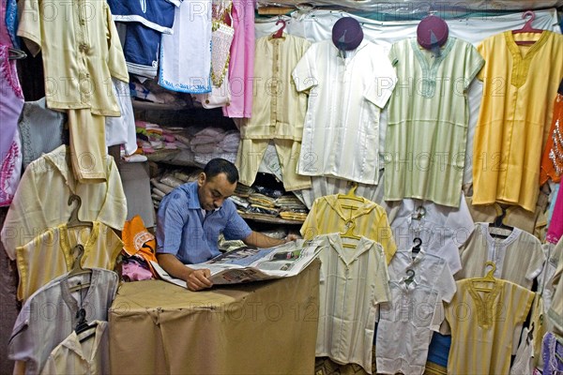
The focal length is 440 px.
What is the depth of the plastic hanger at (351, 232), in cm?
272.7
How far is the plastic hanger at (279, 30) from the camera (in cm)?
279.1
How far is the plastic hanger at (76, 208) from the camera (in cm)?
167.3
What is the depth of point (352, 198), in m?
2.734
